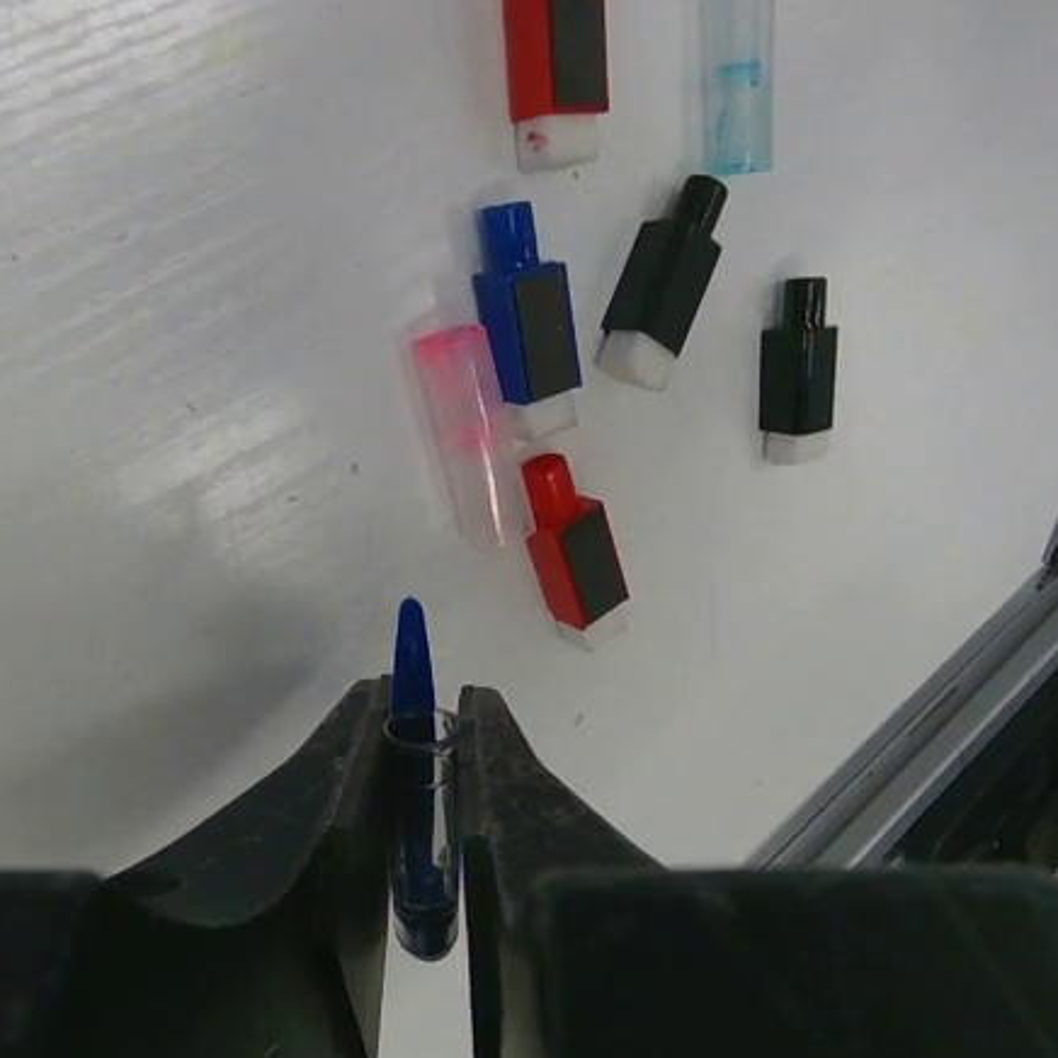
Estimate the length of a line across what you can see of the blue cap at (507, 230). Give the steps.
Real span ≈ 1.1 cm
Edge pixels: (504, 203), (514, 271)
Span in the image = √((514 - 504)² + (271 - 203)²) = 69 px
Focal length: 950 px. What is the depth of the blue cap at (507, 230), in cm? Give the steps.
Depth = focal length × real span / span in the image = 950 × 1.1 / 69 = 15.1 cm
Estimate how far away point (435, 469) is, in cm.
17.1
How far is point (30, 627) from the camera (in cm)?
14.0
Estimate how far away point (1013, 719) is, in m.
0.320
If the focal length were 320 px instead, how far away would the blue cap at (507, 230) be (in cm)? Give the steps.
Depth = focal length × real span / span in the image = 320 × 1.1 / 69 = 5.1 cm
